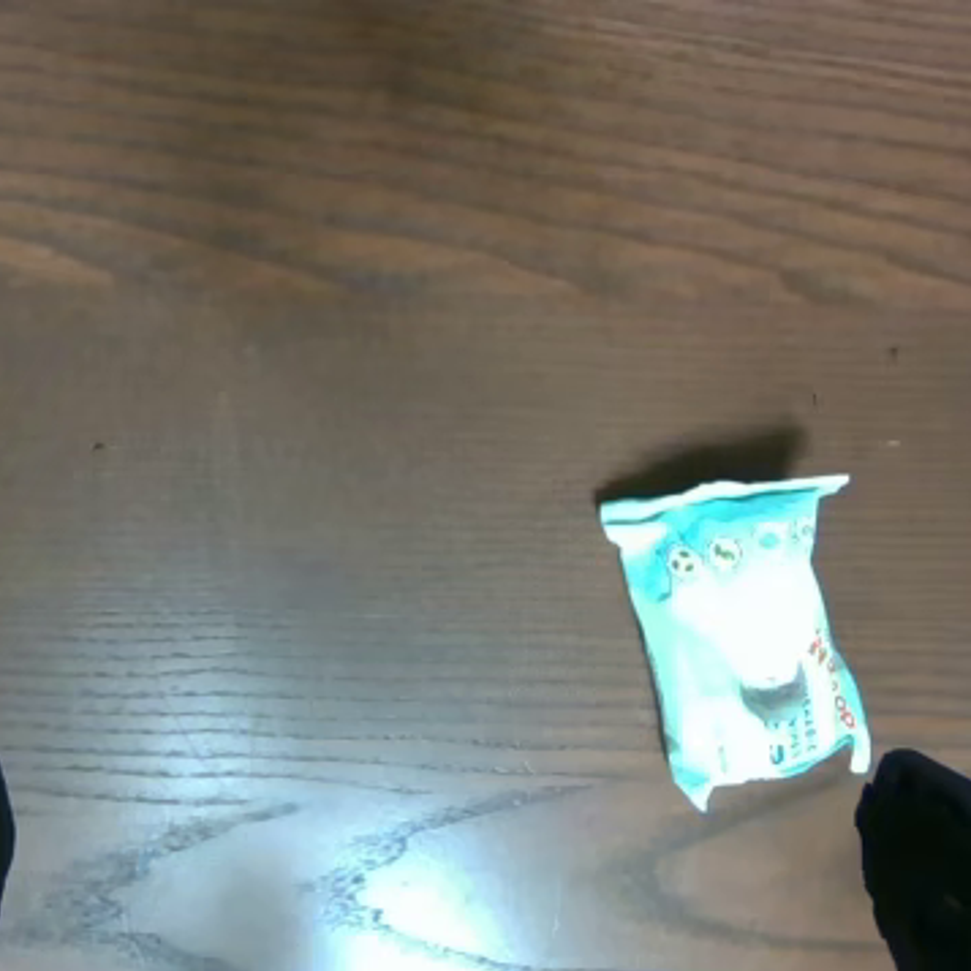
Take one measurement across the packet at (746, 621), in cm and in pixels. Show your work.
Real size ≈ 10.9 cm
Opposite edges: (720, 481), (776, 775)
Apparent size = √((776 − 720)² + (775 − 481)²) = 299 px
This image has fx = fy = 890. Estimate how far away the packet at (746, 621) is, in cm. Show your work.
Depth = focal length × real size ÷ apparent size = 890 × 10.9 ÷ 299 = 32.4 cm
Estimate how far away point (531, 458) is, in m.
0.322
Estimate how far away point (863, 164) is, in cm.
33.5
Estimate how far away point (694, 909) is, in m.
0.342
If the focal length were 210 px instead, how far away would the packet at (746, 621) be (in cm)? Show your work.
Depth = focal length × real size ÷ apparent size = 210 × 10.9 ÷ 299 = 7.7 cm
